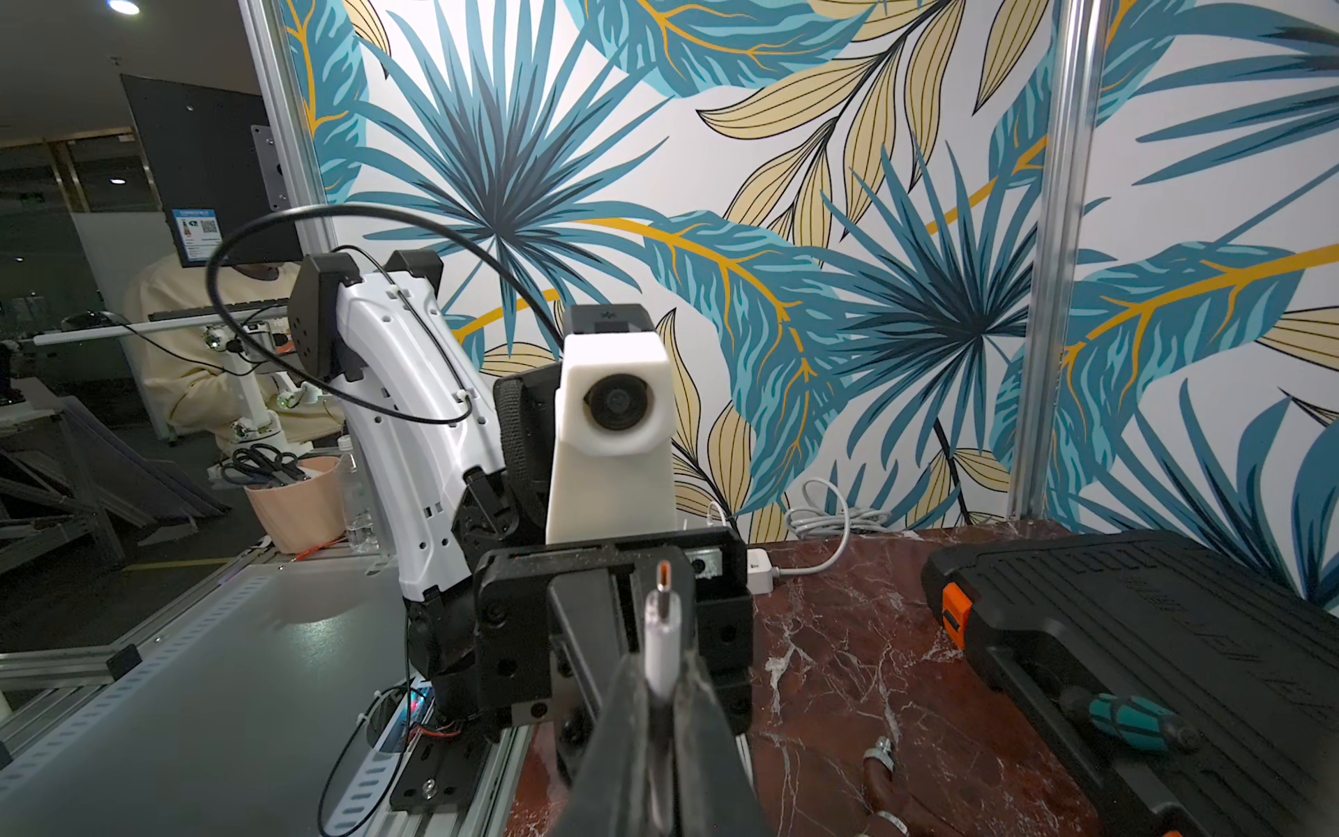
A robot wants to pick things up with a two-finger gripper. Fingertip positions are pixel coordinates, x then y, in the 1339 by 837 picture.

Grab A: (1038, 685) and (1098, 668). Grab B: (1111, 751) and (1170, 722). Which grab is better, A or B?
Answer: B

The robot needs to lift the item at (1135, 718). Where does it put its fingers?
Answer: [[1162, 784], [1213, 762]]

